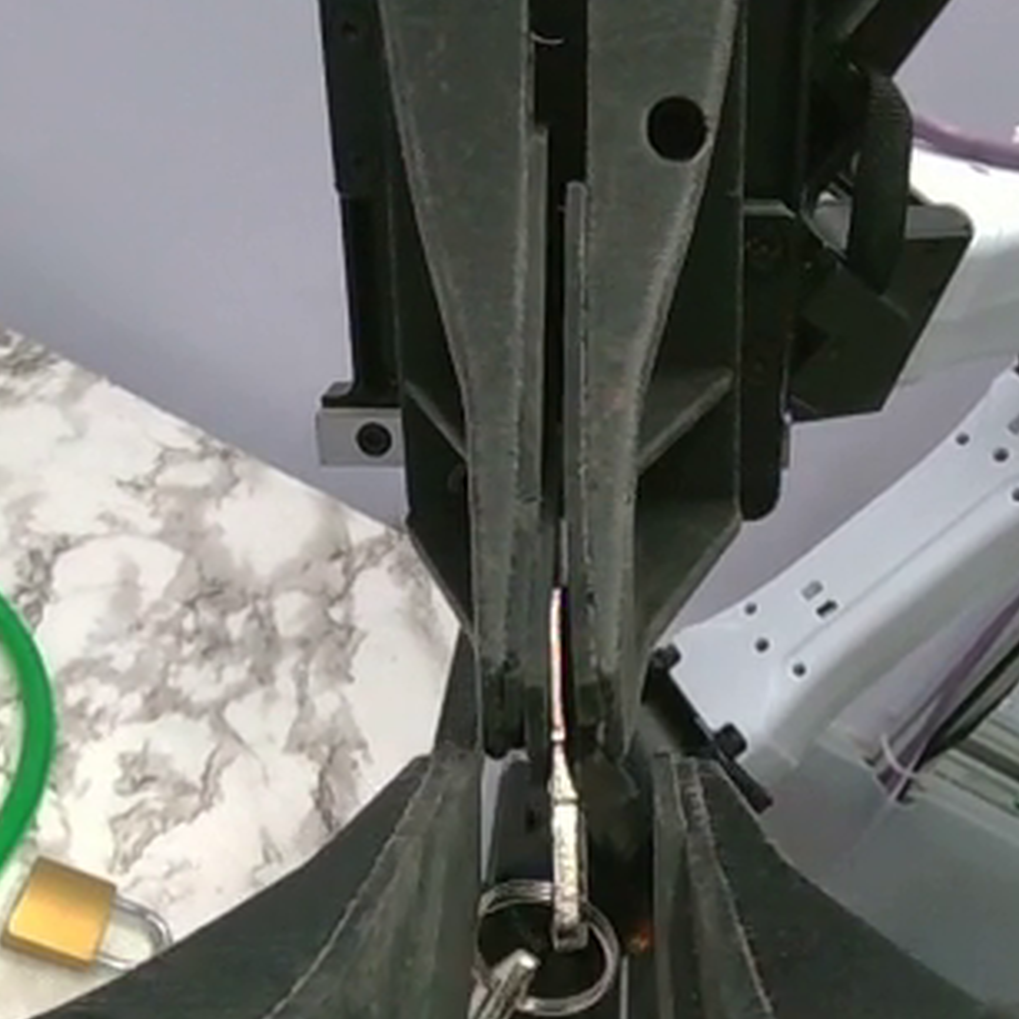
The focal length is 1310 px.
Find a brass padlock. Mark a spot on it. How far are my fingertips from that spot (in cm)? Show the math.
Where the fingertips would meet: pixel (566, 788), depth ≈ 14.9 cm
Brass padlock: pixel (64, 907), depth ≈ 46.8 cm
Ahead = object depth − fingertip depth = 46.8 − 14.9 = 31.9 cm
Right of the fingertips ≈ -19.6 cm
Down from the fingertips ≈ 8.4 cm
Distance = √(ahead² + right² + down²) = √(31.9² + (-19.6)² + 8.4²) = 38.4 cm
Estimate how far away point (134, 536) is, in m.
0.663
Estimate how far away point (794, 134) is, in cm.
20.6
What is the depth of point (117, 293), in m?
0.752
